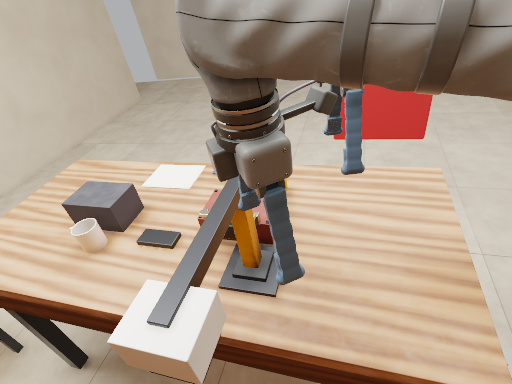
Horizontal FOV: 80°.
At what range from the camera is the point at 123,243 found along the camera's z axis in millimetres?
965

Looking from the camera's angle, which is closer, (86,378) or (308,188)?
(308,188)

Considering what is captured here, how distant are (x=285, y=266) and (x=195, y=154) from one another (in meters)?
2.807

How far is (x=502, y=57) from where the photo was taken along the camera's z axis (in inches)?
6.24

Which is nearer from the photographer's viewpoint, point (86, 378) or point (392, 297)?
point (392, 297)

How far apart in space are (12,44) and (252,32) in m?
3.859

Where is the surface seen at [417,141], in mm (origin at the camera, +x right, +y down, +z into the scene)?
(1390, -435, 2604)

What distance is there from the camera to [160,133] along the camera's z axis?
11.742 feet

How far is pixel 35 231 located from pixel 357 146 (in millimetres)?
1159

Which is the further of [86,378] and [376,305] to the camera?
[86,378]

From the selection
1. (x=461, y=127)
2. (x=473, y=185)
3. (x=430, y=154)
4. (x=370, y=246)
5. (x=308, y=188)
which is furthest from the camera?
(x=461, y=127)

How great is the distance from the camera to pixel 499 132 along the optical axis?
2524 mm

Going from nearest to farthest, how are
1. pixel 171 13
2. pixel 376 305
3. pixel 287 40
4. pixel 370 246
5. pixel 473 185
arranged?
pixel 287 40 < pixel 376 305 < pixel 370 246 < pixel 473 185 < pixel 171 13

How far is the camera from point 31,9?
309.8cm

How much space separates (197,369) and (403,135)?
4.604ft

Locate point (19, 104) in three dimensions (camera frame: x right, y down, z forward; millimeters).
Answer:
(-2370, -877, 3032)

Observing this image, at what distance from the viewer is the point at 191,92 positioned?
4.647 meters

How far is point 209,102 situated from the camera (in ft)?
13.681

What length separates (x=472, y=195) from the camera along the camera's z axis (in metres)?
1.992

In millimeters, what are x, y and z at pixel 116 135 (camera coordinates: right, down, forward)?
(-1722, -698, 3736)

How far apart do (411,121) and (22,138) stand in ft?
11.561

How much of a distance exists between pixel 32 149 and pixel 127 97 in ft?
5.418

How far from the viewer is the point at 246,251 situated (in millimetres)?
736
